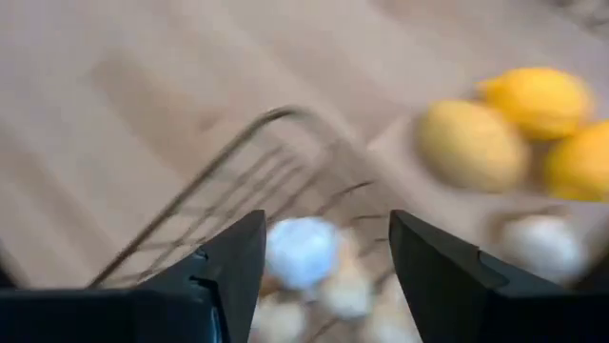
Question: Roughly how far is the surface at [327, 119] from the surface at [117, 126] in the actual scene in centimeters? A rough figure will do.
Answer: 20

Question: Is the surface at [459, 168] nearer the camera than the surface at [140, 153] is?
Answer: Yep

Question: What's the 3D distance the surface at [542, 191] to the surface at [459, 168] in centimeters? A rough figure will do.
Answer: 7

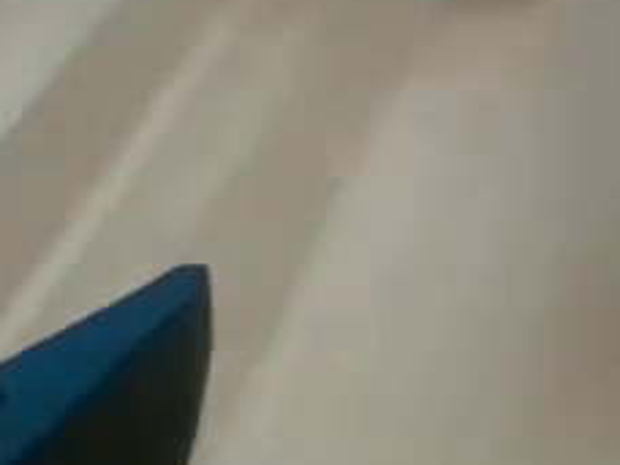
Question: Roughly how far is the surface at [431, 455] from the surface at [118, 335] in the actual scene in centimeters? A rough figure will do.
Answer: 25

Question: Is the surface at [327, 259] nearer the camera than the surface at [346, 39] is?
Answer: Yep

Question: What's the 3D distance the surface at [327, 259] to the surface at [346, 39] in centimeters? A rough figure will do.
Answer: 12

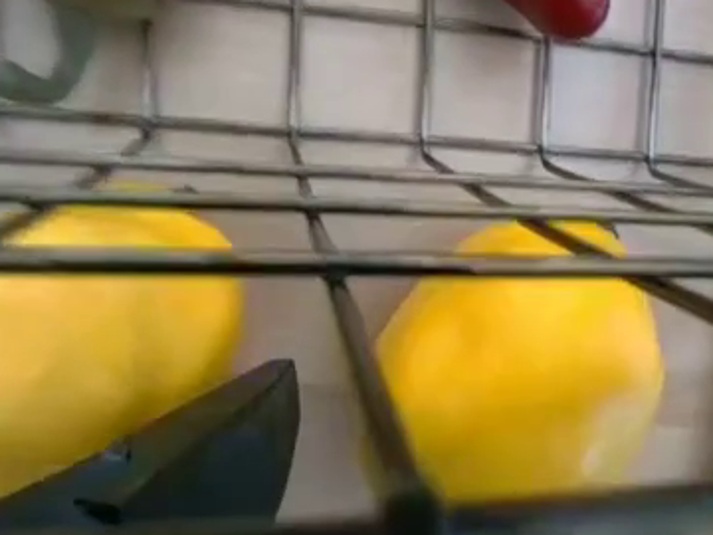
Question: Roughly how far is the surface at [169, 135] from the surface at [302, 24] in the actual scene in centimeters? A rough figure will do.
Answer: 3

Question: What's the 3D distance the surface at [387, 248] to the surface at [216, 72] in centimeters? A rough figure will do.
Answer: 5

